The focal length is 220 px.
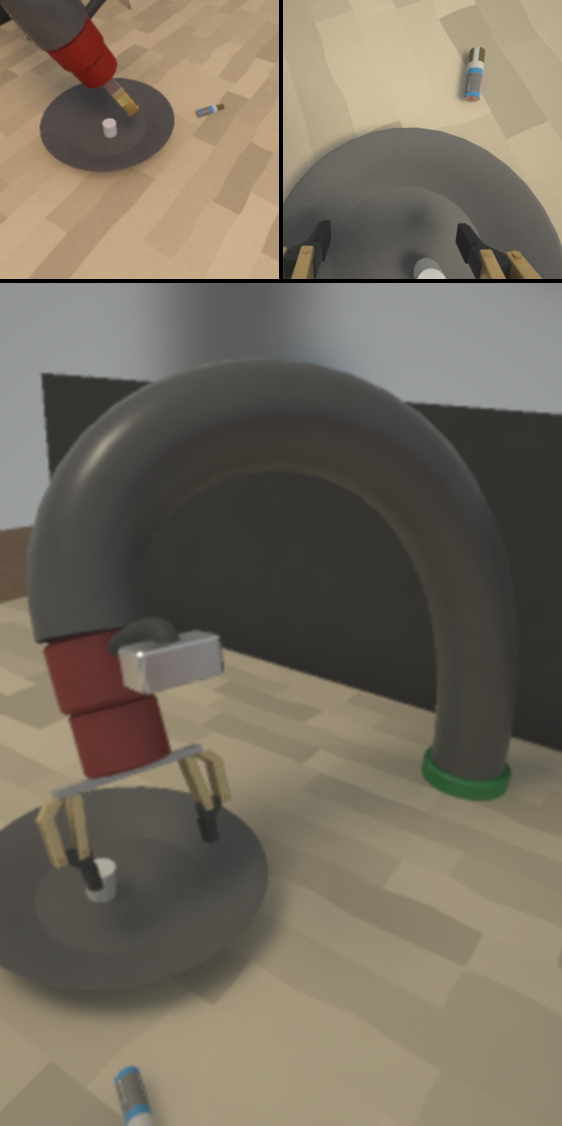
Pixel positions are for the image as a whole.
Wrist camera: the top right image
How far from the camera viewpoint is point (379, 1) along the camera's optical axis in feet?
0.753

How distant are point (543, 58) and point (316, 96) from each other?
22.6 centimetres

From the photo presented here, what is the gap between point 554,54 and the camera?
0.787ft

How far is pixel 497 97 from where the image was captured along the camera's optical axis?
0.728 ft

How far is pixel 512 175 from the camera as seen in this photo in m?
0.181

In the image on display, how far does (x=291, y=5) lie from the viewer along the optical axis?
215mm

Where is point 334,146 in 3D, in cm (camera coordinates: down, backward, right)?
(0.6, -19.0, -8.3)

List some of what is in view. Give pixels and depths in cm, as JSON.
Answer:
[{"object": "battery", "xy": [474, 74], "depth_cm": 20.8}, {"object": "plate", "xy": [414, 207], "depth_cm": 18.5}, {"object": "cap", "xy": [428, 269], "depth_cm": 15.5}]

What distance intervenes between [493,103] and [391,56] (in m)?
0.109

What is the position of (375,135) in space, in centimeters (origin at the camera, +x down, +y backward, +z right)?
(-0.3, -17.3, -3.9)

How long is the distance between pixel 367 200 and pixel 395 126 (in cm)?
7.2

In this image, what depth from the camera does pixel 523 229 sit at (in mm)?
181

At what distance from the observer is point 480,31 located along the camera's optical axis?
9.28 inches

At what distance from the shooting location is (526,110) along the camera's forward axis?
0.731 feet

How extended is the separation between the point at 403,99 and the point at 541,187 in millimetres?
143
